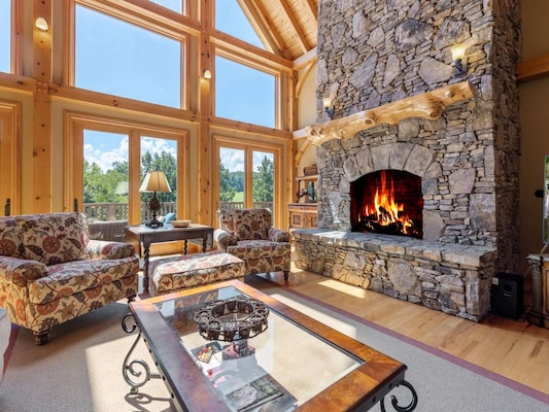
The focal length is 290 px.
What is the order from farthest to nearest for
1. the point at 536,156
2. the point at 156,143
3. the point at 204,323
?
1. the point at 156,143
2. the point at 536,156
3. the point at 204,323

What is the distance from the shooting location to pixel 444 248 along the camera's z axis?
276 cm

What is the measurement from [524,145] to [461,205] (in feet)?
4.16

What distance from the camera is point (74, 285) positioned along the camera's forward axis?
7.09ft

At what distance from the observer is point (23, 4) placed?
384 centimetres

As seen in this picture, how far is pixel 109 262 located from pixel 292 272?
2.33 metres

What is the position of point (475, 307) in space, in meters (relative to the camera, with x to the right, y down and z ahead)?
(1.74, 0.88, 2.45)

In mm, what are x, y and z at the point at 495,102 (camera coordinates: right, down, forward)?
(2227, -1041, 2837)

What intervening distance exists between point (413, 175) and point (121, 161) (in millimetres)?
4433

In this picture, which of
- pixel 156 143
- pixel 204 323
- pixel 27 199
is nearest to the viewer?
pixel 204 323

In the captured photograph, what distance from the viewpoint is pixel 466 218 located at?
296 centimetres

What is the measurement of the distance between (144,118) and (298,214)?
3.34 m

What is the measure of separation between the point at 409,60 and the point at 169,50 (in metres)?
4.07

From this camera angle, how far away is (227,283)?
219 cm

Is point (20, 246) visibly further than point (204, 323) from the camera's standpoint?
Yes

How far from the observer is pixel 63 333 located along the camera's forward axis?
226 cm

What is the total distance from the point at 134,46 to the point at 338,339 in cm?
554

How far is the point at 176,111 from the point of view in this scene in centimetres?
505

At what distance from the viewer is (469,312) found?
97.6 inches

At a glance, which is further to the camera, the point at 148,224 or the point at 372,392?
the point at 148,224

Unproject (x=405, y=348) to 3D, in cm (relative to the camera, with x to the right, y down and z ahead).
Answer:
(93, 101, 202)

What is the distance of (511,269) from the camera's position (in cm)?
308

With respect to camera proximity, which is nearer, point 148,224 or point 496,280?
point 496,280
